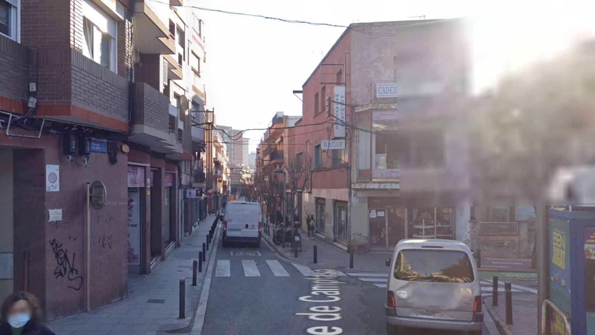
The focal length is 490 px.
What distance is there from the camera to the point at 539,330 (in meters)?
7.69

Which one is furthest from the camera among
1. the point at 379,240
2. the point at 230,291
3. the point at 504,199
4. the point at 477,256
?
the point at 379,240

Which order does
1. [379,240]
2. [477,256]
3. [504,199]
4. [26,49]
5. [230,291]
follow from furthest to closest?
[379,240]
[477,256]
[230,291]
[26,49]
[504,199]

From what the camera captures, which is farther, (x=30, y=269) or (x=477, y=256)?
(x=477, y=256)

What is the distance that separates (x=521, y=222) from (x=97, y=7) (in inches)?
767

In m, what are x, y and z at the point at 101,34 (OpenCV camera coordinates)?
(-4.35, -2.94, 10.84)

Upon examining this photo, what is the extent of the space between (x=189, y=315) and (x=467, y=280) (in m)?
5.68

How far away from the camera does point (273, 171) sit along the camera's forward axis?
155 feet

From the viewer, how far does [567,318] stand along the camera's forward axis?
245 inches

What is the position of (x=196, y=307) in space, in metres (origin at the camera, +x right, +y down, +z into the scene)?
(-2.36, 3.26, 11.40)

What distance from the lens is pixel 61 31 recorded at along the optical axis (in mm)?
9031

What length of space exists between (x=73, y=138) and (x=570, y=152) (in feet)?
31.4

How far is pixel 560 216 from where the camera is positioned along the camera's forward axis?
22.0 ft

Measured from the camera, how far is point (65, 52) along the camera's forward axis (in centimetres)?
880

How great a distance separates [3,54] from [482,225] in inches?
794

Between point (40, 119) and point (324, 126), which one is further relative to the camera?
point (324, 126)

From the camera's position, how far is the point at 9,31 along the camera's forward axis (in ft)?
27.9

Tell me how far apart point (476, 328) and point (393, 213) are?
15.4 metres

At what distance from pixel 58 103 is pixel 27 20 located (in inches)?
68.4

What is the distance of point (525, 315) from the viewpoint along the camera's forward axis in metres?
10.7

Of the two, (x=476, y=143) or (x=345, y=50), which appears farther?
(x=345, y=50)

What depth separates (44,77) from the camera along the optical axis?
866 centimetres

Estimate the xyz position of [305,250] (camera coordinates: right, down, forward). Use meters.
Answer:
(0.42, 4.29, 25.28)
